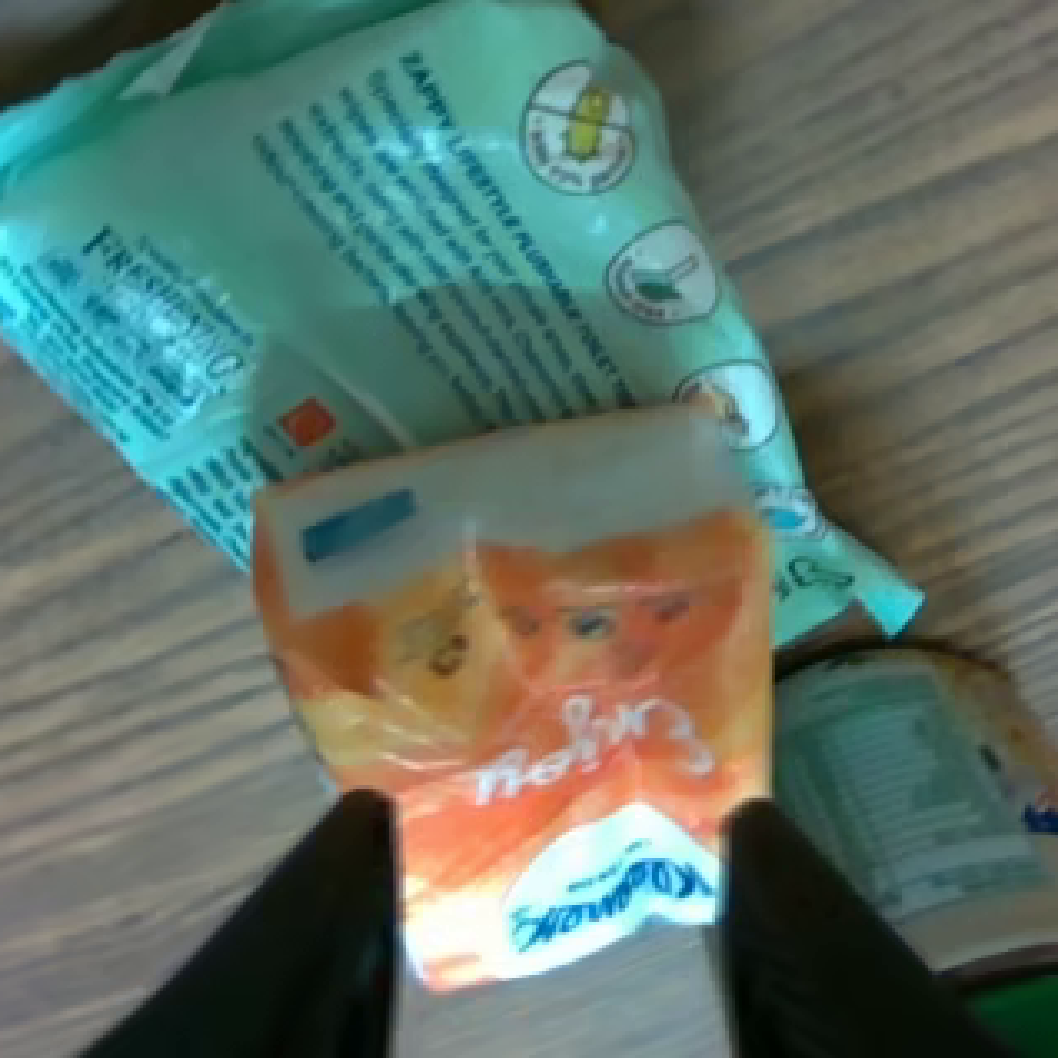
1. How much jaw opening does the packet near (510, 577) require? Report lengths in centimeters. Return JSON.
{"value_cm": 4.9}
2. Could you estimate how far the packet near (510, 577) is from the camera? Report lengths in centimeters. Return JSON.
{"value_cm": 10.9}
